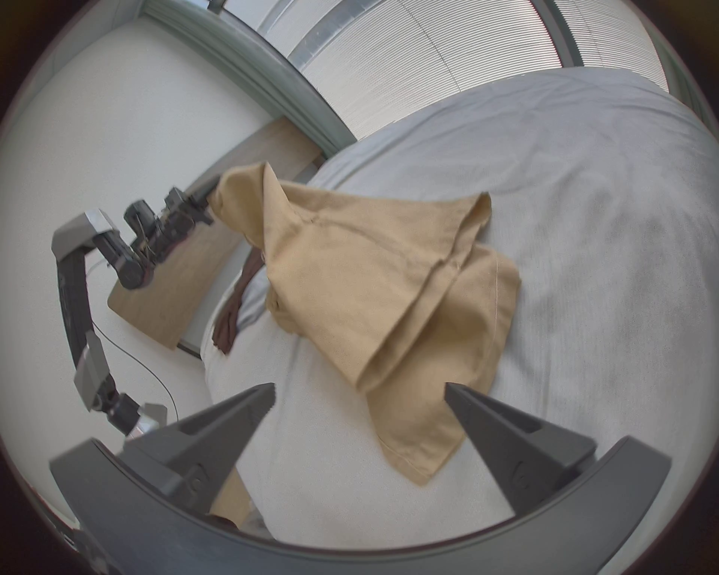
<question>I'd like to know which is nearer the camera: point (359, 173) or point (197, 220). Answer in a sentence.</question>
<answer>That's point (197, 220).</answer>
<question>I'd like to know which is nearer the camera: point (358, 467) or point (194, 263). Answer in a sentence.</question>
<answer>That's point (358, 467).</answer>
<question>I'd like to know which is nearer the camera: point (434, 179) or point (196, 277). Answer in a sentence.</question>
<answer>That's point (434, 179).</answer>
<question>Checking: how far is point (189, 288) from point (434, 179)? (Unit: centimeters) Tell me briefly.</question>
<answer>About 102.0 centimetres, straight-line.</answer>
